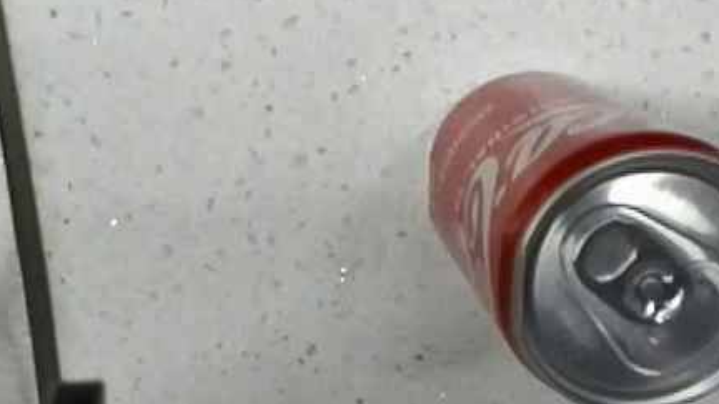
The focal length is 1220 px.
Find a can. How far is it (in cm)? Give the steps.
Pixel: (604, 220)
Edge pixels: (496, 319), (711, 146)
Size in the image = √((711 - 496)² + (319 - 146)²) = 276 px
True size ≈ 5.3 cm
Distance = focal length × true size / size in the image = 1220 × 5.3 / 276 = 23.4 cm
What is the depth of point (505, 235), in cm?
24.7
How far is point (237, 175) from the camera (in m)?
0.349
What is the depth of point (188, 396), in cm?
37.0
